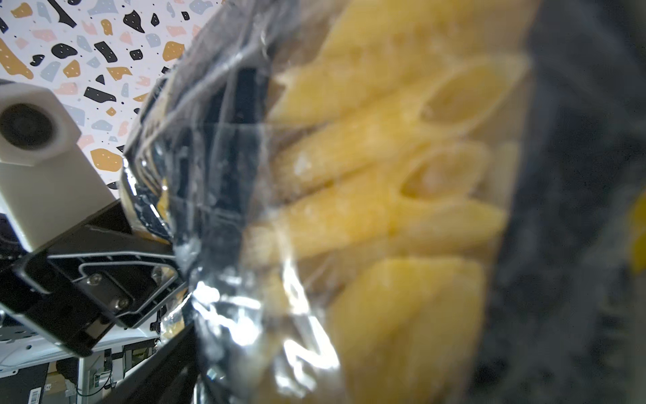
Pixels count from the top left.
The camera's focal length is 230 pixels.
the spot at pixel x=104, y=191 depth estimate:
16.5 cm
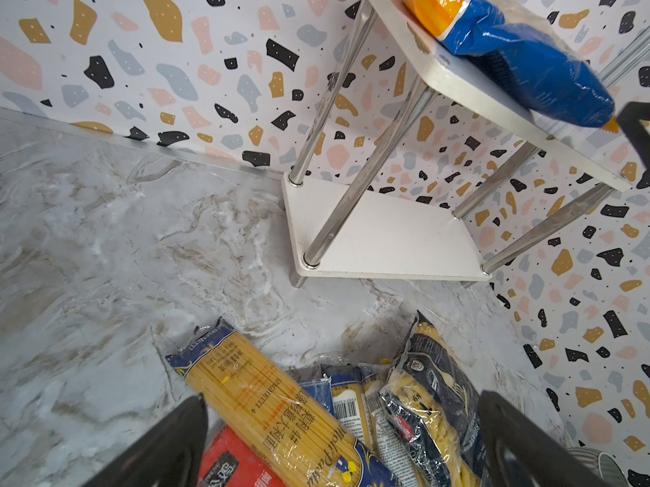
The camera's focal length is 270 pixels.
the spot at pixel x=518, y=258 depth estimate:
73.7 cm
